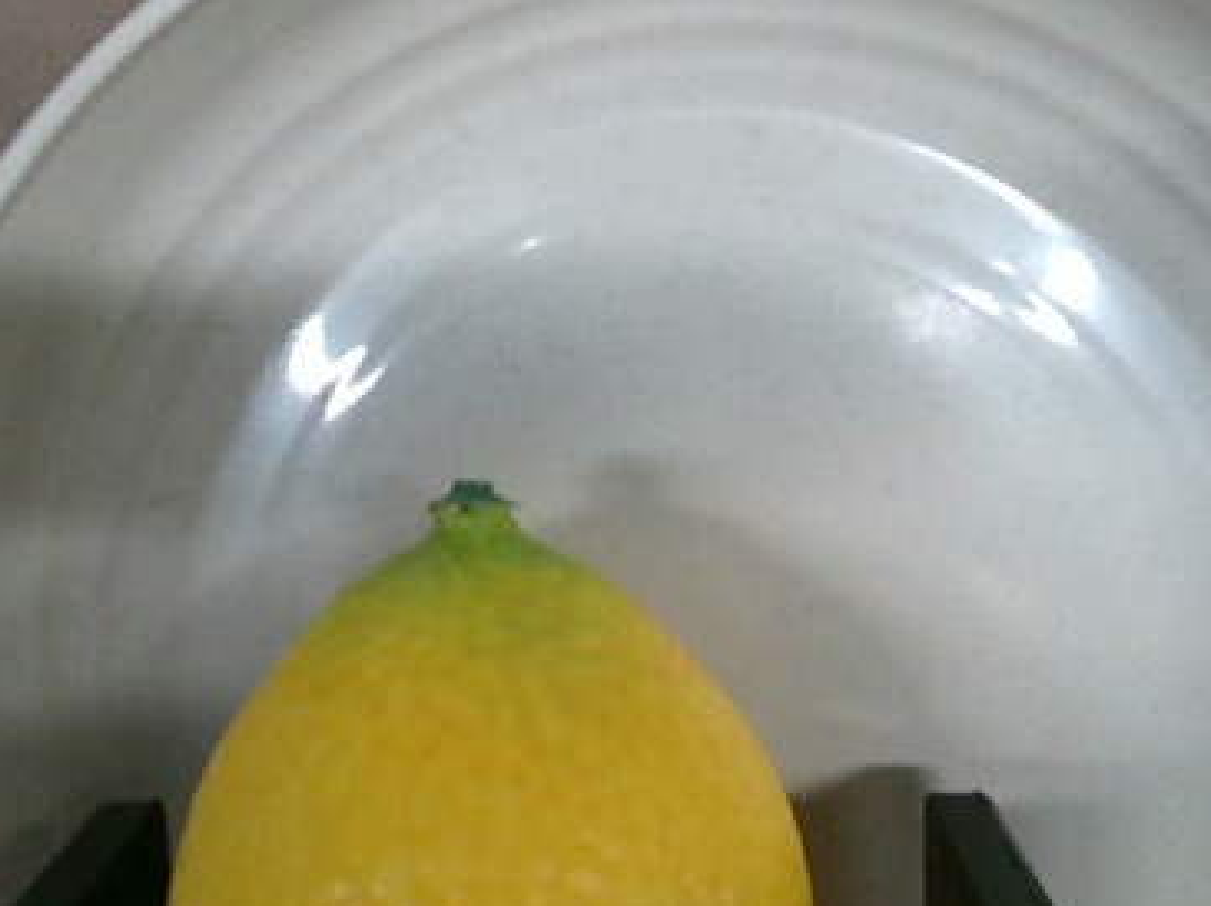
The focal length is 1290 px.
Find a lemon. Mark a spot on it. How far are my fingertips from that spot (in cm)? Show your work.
Where the fingertips would meet: at (550, 814), depth ≈ 16.4 cm
Lemon: at (489, 891), depth ≈ 10.1 cm
Ahead = object depth - fingertip depth = 10.1 - 16.4 = -6.3 cm
Right of the fingertips ≈ -0.1 cm
Down from the fingertips ≈ -1.7 cm
Total distance = √(ahead² + right² + down²) = √((-6.3)² + (-0.1)² + (-1.7)²) = 6.5 cm
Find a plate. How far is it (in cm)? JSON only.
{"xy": [917, 240], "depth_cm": 14.3}
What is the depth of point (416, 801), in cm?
10.5
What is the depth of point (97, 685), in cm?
15.2
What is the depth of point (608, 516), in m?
0.149
